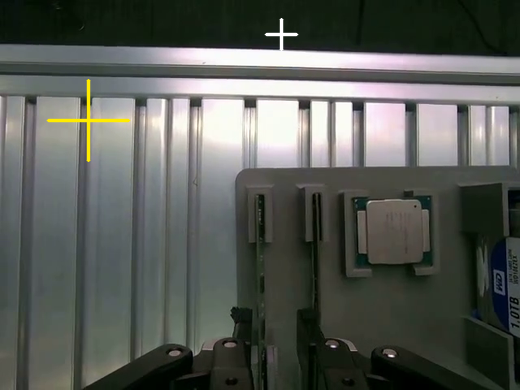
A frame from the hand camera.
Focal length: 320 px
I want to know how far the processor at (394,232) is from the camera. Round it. 21 cm
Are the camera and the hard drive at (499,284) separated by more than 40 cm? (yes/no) no
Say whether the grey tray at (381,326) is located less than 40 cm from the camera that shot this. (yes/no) yes
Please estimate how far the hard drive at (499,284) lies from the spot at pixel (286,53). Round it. 21 cm
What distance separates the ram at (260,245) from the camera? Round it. 21 cm
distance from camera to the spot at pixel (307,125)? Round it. 24 cm
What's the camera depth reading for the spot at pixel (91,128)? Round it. 23 cm
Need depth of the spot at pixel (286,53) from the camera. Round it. 24 cm
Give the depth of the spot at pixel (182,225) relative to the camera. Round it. 23 cm
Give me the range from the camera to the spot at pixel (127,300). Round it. 23 cm
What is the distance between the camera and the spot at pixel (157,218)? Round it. 23 cm
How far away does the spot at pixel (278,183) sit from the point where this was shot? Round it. 23 cm
